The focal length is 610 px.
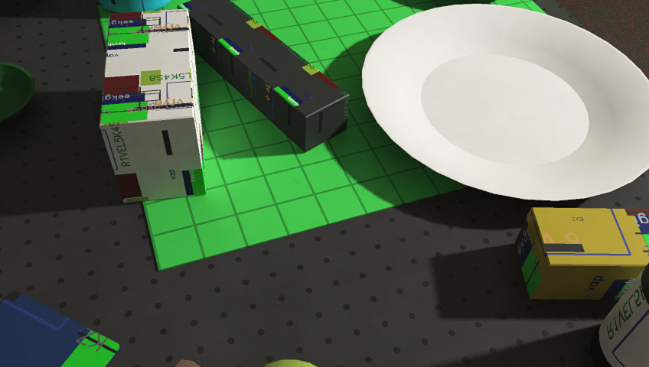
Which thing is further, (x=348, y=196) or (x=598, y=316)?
(x=348, y=196)

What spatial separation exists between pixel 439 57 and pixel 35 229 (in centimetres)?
37.3

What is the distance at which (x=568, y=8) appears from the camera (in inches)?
72.94

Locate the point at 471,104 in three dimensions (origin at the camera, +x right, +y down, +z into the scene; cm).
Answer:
(12.8, -6.9, 53.1)

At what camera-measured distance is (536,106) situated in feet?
1.748

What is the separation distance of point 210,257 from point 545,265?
0.725 feet

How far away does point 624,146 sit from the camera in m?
0.488

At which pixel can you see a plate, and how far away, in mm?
(510,102), 535 mm

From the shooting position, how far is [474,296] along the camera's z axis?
0.409 metres

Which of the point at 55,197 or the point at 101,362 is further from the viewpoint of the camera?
the point at 55,197

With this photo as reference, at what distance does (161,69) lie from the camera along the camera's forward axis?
1.400 feet

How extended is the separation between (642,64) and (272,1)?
1407mm

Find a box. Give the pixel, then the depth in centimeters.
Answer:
(152, 106), 40.1 centimeters

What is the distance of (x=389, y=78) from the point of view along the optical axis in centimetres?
53.2

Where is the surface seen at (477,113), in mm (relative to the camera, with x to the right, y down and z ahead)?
(131, -60, 523)

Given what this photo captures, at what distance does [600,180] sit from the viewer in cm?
45.6

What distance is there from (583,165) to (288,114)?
235 mm

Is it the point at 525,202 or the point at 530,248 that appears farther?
the point at 525,202

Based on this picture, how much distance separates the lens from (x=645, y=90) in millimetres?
524
